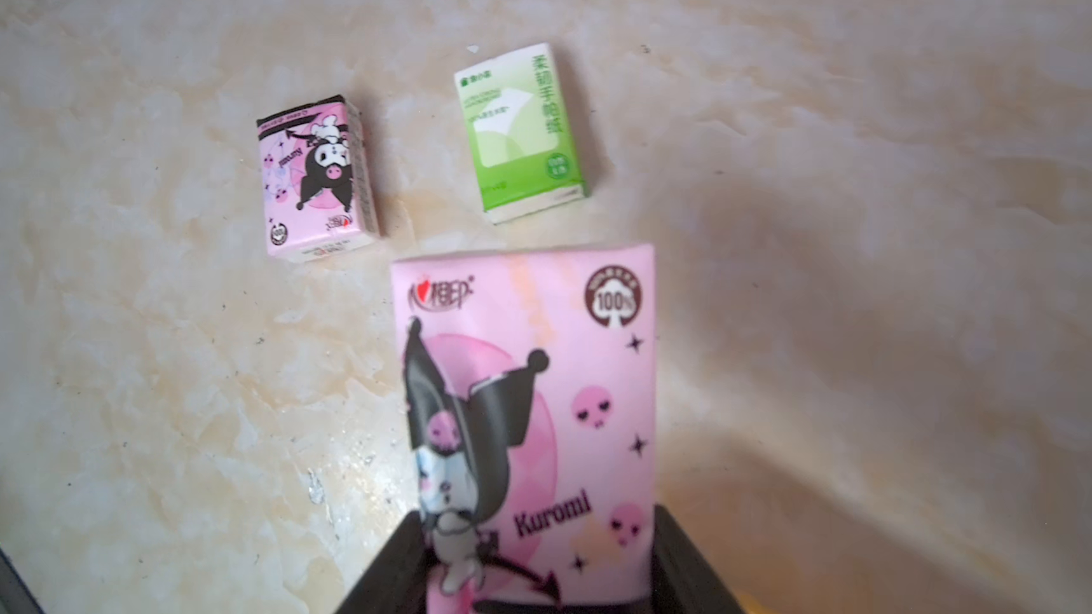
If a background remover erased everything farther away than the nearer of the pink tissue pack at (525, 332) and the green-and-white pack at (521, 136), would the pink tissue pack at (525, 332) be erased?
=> no
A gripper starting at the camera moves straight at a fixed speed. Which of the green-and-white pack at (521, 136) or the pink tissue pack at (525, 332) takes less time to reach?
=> the pink tissue pack
